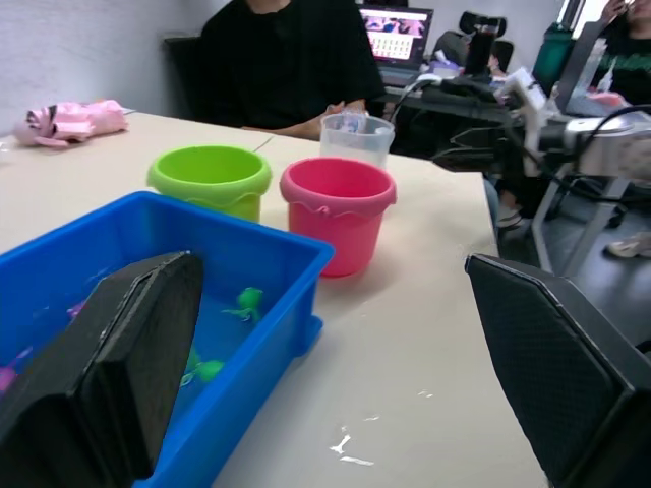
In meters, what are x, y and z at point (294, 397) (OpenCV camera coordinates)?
(-0.020, 0.107, 0.282)

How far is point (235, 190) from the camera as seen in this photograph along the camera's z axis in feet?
1.175

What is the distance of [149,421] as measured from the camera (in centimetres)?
6.6

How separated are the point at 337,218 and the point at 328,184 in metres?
0.101

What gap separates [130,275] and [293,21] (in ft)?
3.343

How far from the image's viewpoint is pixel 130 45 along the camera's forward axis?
88.2 centimetres

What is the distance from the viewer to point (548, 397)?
68 mm

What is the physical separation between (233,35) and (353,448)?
3.256 feet

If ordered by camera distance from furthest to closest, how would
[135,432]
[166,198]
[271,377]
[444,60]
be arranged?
[444,60], [166,198], [271,377], [135,432]

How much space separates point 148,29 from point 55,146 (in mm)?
414

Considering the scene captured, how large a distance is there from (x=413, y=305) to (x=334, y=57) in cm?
80.7

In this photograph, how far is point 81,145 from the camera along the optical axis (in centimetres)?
68.8

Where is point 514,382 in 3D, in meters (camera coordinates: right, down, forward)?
(0.039, 0.028, 0.080)

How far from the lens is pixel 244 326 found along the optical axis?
0.330 metres

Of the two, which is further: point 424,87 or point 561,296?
point 424,87

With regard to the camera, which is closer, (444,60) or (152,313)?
(152,313)

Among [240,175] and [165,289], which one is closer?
[165,289]

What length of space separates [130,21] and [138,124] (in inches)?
10.52

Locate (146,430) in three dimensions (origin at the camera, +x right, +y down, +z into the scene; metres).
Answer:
(-0.029, 0.030, 0.065)

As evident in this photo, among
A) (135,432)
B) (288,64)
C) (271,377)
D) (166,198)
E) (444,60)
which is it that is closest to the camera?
(135,432)

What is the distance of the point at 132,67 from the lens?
0.899 metres

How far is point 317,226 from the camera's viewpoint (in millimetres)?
362

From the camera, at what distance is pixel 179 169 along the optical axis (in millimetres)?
423
